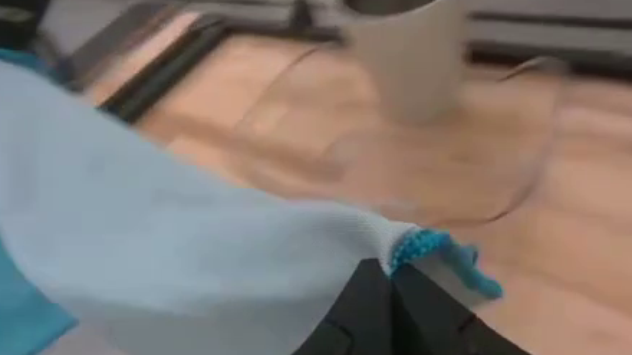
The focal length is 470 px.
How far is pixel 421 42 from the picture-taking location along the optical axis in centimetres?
43.2

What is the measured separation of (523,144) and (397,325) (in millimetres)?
418

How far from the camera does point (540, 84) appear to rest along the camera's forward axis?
49.9cm

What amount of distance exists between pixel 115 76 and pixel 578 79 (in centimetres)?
70.4

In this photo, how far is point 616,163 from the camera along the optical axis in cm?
40.2

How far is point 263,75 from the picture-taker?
2.260ft

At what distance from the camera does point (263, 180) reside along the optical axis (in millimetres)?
534

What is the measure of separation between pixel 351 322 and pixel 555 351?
30.9 centimetres

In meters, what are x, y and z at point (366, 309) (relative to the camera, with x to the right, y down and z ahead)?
(0.009, 0.022, 0.077)

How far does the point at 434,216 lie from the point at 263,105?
0.307m

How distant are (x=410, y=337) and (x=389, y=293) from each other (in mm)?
11

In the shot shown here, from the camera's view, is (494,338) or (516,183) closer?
(494,338)

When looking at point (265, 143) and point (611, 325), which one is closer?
point (611, 325)

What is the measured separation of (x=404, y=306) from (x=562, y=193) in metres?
0.379

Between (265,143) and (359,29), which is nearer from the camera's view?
(359,29)

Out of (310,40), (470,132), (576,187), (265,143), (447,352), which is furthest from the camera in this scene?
(310,40)

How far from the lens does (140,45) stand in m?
0.874

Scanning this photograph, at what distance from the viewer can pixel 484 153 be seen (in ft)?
1.502

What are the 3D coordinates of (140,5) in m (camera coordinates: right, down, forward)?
(-1.305, -1.279, 3.569)

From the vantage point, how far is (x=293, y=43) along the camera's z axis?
724mm

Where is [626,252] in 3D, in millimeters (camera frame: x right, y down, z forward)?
(241, 58, 345)

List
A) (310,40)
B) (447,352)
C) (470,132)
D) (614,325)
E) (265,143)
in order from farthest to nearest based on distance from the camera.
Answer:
(310,40)
(265,143)
(470,132)
(614,325)
(447,352)

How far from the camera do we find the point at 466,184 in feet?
1.439
